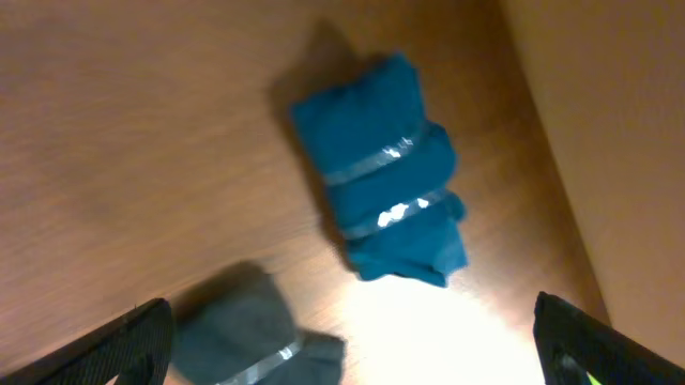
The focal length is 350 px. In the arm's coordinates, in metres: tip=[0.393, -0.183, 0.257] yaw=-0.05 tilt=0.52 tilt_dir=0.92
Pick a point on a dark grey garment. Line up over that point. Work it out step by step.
Dark grey garment: at (241, 329)
Where the gripper would land: (258, 223)
Offset right in the image ≈ -0.017 m
Offset up in the image ≈ -0.096 m
Image right, in the arm's axes = (cos(yaw), sin(yaw)) = (cos(-0.05), sin(-0.05)) = (0.999, -0.050)
Image up, in the arm's axes = (-sin(yaw), cos(yaw)) = (0.050, 0.999)
Move = offset right * image right + offset up * image up = -0.017 * (0.999, -0.050) + (-0.096) * (0.050, 0.999) = (-0.022, -0.095) m
Target = tip + move = (0.393, -0.183) + (-0.022, -0.095) = (0.371, -0.278) m
Distance to move = sqrt((-0.022)^2 + (-0.095)^2) = 0.098 m
Lined up to begin with (within 0.02 m)? 0.098 >= 0.02, so no
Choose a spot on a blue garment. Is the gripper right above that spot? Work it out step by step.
Blue garment: at (358, 119)
Where the gripper would land: (258, 223)
Offset right in the image ≈ 0.082 m
Offset up in the image ≈ 0.098 m
Image right, in the arm's axes = (cos(yaw), sin(yaw)) = (cos(-0.05), sin(-0.05)) = (0.999, -0.050)
Image up, in the arm's axes = (-sin(yaw), cos(yaw)) = (0.050, 0.999)
Move = offset right * image right + offset up * image up = 0.082 * (0.999, -0.050) + 0.098 * (0.050, 0.999) = (0.087, 0.094) m
Target = tip + move = (0.393, -0.183) + (0.087, 0.094) = (0.480, -0.089) m
Distance to move = sqrt(0.087^2 + 0.094^2) = 0.128 m
Lined up (within 0.02 m)? 0.128 >= 0.02, so no
